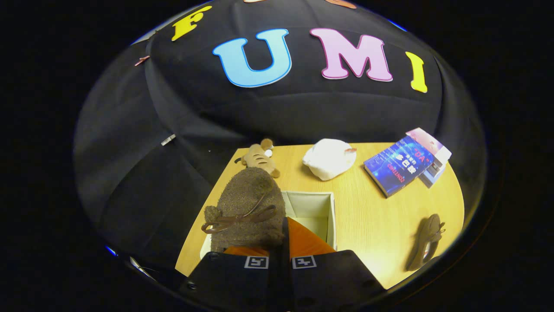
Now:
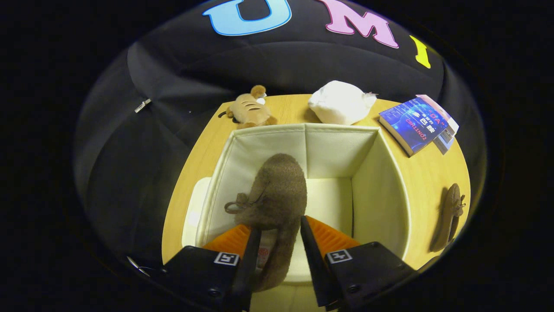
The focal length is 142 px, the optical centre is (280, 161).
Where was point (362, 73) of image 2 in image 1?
[355, 120]
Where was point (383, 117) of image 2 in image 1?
[366, 165]
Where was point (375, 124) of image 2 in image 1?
[360, 171]
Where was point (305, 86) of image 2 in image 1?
[307, 136]
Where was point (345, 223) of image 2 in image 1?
hidden
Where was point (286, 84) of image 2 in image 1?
[290, 134]
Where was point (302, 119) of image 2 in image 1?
[300, 171]
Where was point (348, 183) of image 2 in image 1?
[325, 221]
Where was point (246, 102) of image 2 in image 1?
[256, 155]
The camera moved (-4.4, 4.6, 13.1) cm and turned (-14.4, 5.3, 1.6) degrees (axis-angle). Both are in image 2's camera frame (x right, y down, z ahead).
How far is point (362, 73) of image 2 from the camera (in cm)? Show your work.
Same point in image 1: (355, 120)
Lens distortion: too large to triangulate
Depth by eye ≈ 41.1 cm
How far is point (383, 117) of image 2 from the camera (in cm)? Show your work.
Same point in image 1: (366, 165)
Lens distortion: too large to triangulate
Depth by eye ≈ 32.5 cm
